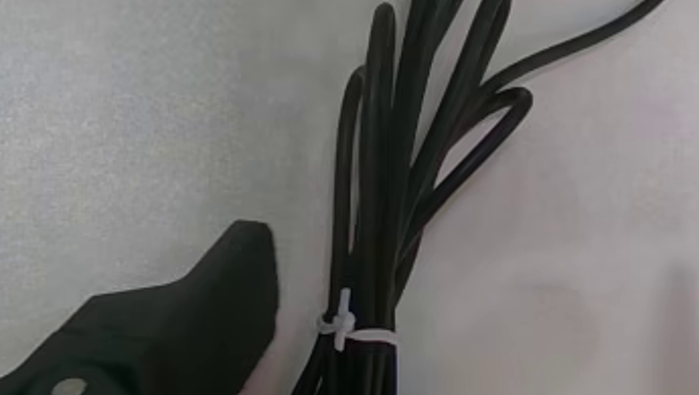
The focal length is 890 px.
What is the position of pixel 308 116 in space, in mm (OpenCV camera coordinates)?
(-7, -16, 176)

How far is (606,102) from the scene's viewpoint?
18.5cm

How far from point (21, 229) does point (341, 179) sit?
58 mm

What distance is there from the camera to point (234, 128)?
0.571 ft

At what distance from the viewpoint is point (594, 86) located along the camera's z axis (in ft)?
0.608

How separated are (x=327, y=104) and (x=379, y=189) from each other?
0.023 m

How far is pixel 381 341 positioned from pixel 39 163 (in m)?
0.070

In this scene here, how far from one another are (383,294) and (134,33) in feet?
0.222

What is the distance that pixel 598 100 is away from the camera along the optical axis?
0.185 metres

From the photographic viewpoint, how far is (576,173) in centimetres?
18.3

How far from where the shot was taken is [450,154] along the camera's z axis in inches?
7.05

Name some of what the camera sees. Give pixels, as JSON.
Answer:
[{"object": "white tie", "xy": [371, 337]}]

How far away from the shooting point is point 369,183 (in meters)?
0.166

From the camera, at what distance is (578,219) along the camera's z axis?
183 millimetres

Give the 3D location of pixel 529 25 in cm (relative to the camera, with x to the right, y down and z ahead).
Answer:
(3.8, -3.6, 18.4)
